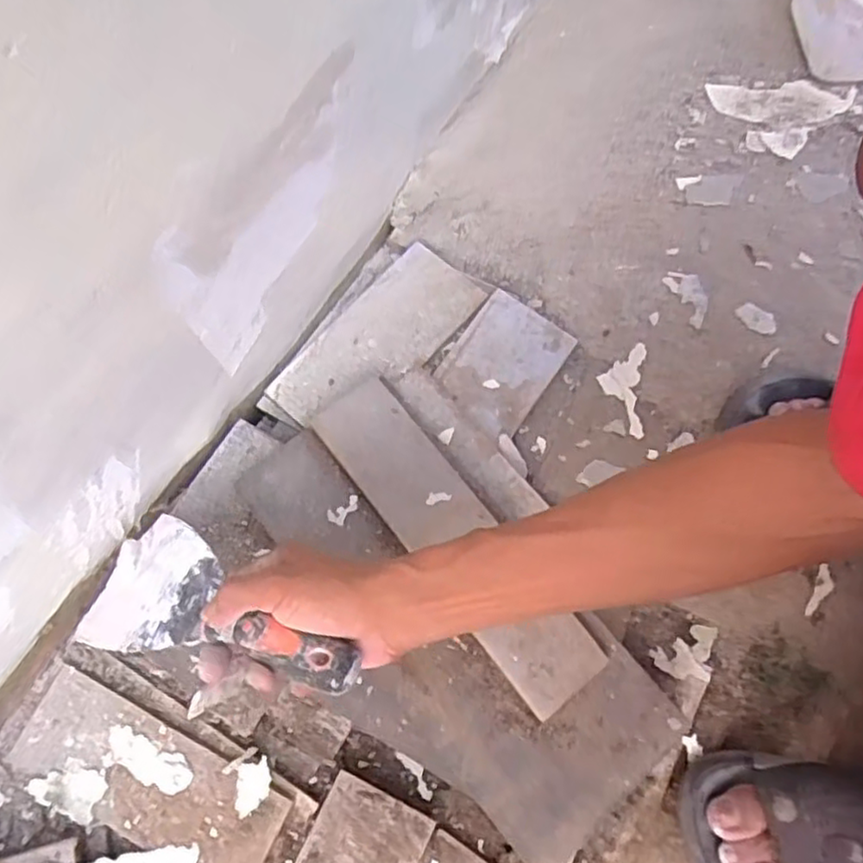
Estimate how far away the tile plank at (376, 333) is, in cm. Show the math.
Edge pixels: (291, 423), (453, 267)
Actual size across the view ≈ 19.8 cm
Apparent size = √((453 - 291)² + (423 - 267)²) = 225 px
Focal length ≈ 690 px
Depth = focal length · actual size / apparent size = 690 · 19.8 / 225 = 60.7 cm
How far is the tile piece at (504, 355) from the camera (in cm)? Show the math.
Edge pixels: (537, 313), (466, 415)
Actual size across the view ≈ 10.7 cm
Apparent size = √((537 - 466)² + (415 - 313)²) = 124 px
Depth = focal length · actual size / apparent size = 690 · 10.7 / 124 = 59.5 cm
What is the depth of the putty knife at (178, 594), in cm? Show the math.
Edge pixels: (84, 615), (360, 668)
Actual size across the view ≈ 17.6 cm
Apparent size = √((360 - 84)² + (668 - 615)²) = 281 px
Depth = focal length · actual size / apparent size = 690 · 17.6 / 281 = 43.2 cm
